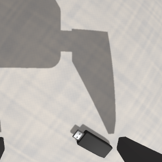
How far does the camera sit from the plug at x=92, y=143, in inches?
I'd say 4.7 inches.
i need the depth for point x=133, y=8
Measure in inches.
Estimated at 4.9 inches.
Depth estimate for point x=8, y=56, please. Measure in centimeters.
Roughly 10.6 centimeters.
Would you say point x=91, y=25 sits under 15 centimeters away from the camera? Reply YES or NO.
YES
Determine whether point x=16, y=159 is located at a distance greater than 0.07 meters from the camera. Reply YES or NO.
YES
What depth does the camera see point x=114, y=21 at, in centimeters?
Maybe 12.2 centimeters.
